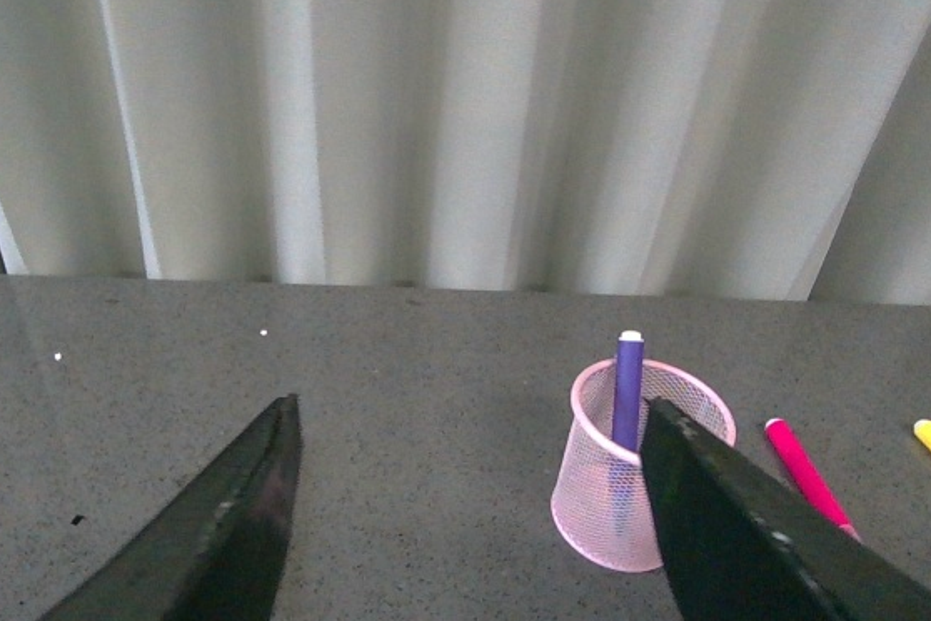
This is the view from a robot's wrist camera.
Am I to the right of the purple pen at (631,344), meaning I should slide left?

Nope

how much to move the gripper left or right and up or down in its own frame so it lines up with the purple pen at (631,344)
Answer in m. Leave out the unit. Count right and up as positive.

(0.125, -0.157)

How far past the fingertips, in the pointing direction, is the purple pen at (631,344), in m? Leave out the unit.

0.242

